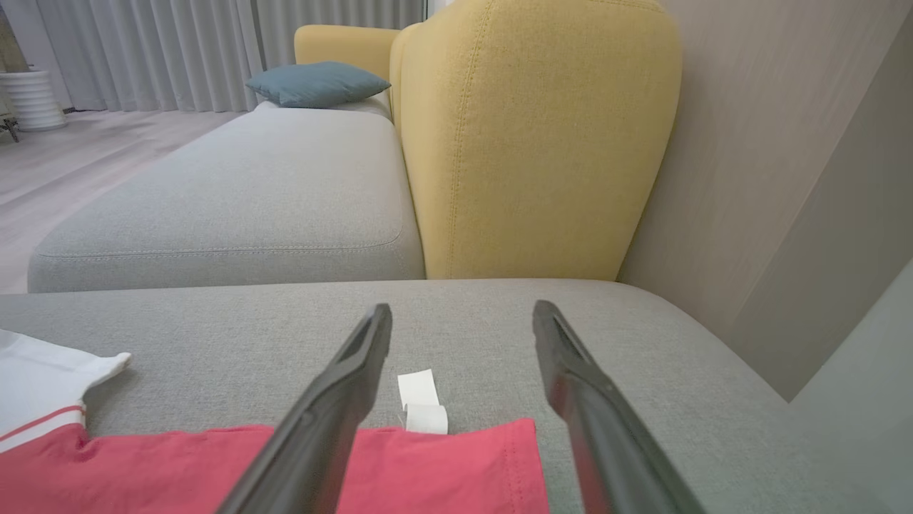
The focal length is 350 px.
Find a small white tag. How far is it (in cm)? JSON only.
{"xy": [426, 416], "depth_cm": 22.1}
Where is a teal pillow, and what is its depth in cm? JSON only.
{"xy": [322, 84], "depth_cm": 138.3}
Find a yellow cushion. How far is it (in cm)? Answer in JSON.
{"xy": [537, 81], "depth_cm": 37.8}
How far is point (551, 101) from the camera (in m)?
0.39
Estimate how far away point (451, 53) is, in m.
0.40
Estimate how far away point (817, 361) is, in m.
0.49
